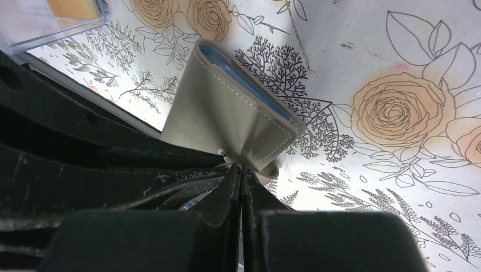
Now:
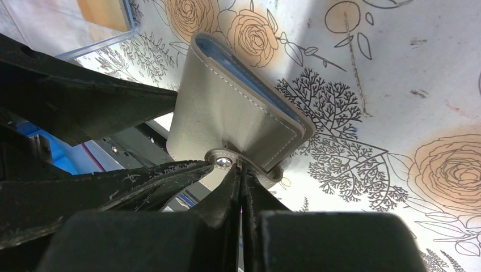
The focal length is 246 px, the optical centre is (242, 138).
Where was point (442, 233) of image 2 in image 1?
[385, 171]
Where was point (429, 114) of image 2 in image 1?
[357, 62]
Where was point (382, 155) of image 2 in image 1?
[328, 107]
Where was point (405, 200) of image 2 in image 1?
[352, 146]
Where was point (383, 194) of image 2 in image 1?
[335, 144]
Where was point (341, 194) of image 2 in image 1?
[302, 152]
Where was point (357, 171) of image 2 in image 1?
[311, 127]
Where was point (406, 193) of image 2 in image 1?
[352, 139]
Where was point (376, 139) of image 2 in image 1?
[322, 92]
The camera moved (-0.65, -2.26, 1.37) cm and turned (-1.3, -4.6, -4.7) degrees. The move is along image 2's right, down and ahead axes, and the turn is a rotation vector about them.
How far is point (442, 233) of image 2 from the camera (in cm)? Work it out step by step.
Same point in image 1: (385, 171)
Lens distortion: small
Corrected for the turn = (385, 171) rotated by (1.3, 4.6, 4.7) degrees = (409, 180)
Parallax in y = 180 - 233 = -53 px
Pixels from centre = 180 - 138 = 42 px
Depth = (focal length · move down - pixels from centre · move ahead) / parallax = (246 · (-2.26) - 42 · 1.37) / (-53) = (-555.96 - 57.54) / (-53) = -613.5 / (-53) = 11.6 cm
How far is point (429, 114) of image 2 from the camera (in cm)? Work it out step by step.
Same point in image 1: (357, 62)
Lens distortion: small
Corrected for the turn = (357, 62) rotated by (1.3, 4.6, 4.7) degrees = (389, 63)
Parallax in y = 63 - 114 = -51 px
Pixels from centre = 63 - 138 = -75 px
Depth = (focal length · move down - pixels from centre · move ahead) / parallax = (246 · (-2.26) - (-75) · 1.37) / (-51) = (-555.96 - (-102.75)) / (-51) = -453.21 / (-51) = 8.9 cm
